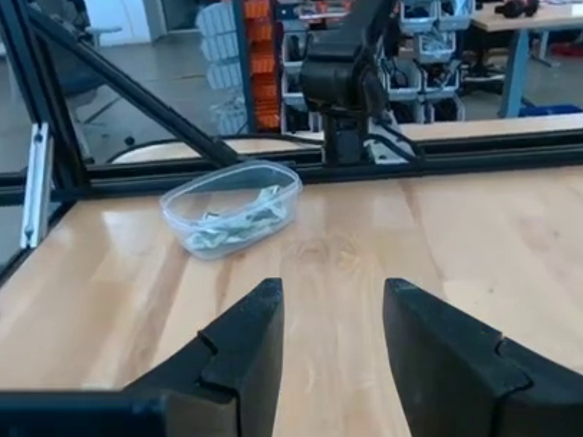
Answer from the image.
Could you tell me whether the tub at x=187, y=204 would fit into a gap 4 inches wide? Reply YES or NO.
NO
